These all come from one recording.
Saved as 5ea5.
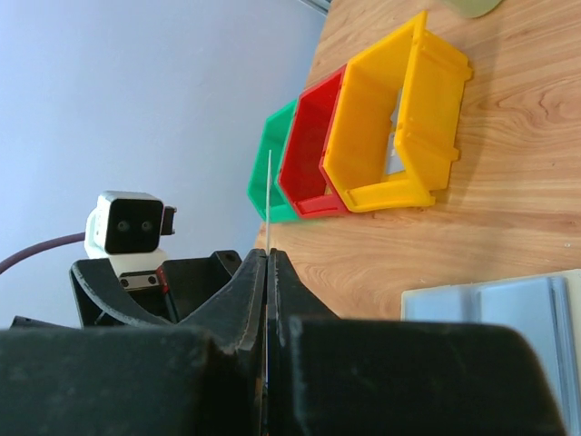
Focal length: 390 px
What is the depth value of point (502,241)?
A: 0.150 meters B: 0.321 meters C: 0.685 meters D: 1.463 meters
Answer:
B
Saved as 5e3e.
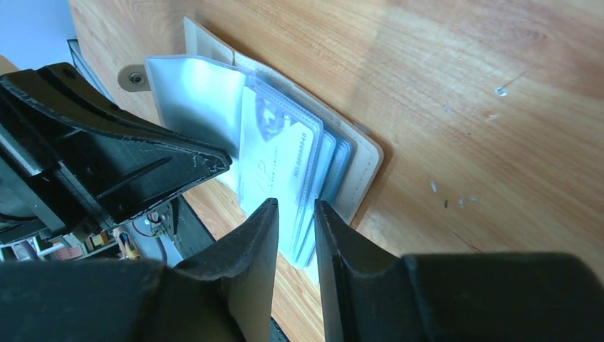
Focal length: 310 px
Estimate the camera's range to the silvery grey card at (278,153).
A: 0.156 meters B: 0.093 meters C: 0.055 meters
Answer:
A
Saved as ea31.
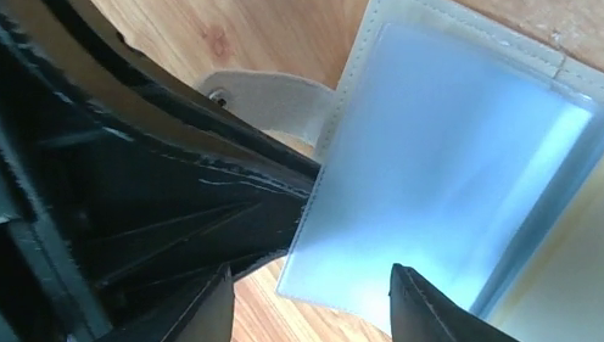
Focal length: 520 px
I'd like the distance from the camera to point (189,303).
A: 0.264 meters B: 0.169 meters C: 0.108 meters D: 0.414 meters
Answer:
C
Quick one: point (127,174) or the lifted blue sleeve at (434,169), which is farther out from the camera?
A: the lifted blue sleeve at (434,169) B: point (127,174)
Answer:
A
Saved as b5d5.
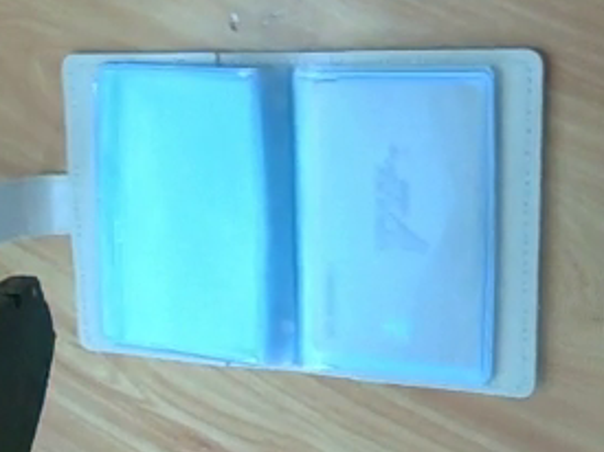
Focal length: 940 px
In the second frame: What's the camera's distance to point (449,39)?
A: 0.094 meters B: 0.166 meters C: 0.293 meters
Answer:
A
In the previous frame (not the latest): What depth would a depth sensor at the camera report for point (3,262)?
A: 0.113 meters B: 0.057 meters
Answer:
A
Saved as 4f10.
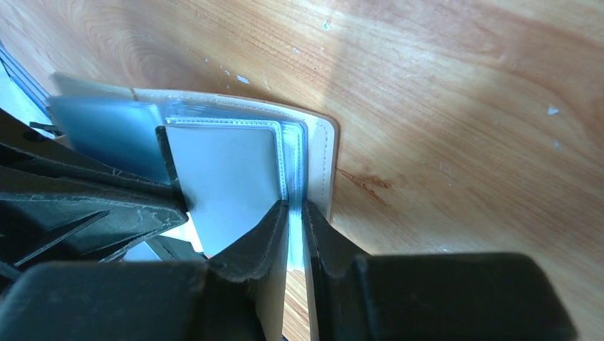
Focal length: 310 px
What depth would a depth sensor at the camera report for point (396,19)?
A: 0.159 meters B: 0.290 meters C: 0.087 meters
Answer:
C
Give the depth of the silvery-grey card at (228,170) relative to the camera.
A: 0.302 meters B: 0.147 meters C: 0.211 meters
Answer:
B
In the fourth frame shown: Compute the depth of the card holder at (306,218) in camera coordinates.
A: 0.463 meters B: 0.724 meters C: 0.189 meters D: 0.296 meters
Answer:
D
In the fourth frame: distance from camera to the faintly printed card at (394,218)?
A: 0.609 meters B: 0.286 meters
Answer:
B
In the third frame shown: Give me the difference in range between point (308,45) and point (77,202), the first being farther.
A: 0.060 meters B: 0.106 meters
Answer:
A
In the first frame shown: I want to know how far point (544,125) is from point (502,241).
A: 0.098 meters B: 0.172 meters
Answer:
A
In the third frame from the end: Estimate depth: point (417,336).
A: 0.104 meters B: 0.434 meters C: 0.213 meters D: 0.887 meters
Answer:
A
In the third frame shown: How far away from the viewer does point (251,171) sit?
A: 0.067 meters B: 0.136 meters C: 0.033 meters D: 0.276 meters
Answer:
B
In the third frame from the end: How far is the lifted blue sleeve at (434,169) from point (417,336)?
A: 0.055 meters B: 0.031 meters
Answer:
A
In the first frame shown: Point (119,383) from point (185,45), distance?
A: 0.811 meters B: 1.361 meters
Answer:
A
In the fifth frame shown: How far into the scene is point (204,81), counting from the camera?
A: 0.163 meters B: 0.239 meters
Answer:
A
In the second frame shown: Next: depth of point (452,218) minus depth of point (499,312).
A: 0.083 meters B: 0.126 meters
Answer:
A
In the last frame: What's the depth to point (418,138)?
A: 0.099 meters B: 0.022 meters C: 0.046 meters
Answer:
A
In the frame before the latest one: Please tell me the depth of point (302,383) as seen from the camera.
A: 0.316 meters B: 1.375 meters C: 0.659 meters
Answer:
A
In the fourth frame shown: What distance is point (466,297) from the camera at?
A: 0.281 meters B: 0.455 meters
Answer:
A
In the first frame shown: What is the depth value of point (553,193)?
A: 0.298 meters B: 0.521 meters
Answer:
A
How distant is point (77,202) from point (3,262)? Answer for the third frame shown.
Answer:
0.020 meters
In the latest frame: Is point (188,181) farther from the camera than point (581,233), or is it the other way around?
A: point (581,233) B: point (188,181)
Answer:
B
